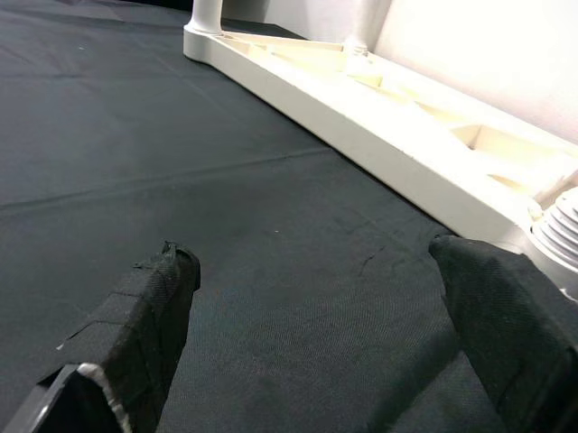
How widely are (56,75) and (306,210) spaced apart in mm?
287

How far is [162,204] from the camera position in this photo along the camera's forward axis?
0.815 ft

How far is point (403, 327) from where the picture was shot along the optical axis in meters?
0.218

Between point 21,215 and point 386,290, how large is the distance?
8.79 inches

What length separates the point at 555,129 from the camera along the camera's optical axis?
0.574 m

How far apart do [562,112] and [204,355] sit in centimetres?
64.4

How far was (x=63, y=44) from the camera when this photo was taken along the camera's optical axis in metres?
0.429

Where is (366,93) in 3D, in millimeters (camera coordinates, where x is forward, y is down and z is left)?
(490, -166, -96)

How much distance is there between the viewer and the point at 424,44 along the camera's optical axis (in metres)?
0.693

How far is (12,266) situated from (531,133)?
24.82 inches

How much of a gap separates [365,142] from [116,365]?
1.118 ft

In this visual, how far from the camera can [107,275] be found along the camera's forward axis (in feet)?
0.627

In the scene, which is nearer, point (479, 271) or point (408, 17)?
point (479, 271)

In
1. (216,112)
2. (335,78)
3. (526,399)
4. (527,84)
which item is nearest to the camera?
(526,399)

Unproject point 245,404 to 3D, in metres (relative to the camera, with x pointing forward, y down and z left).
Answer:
(0.158, 0.081, 0.021)

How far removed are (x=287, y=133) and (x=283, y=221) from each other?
16.3cm

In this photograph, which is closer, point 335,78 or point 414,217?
point 414,217

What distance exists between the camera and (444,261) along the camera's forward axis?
0.099m

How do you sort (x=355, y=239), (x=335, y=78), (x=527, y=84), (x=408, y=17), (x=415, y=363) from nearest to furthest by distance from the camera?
(x=415, y=363)
(x=355, y=239)
(x=335, y=78)
(x=527, y=84)
(x=408, y=17)

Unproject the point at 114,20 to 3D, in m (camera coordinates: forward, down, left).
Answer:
(0.563, -0.306, 0.279)

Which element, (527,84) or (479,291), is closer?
(479,291)

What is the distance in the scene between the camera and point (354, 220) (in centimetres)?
30.0

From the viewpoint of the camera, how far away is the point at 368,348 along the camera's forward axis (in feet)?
0.655
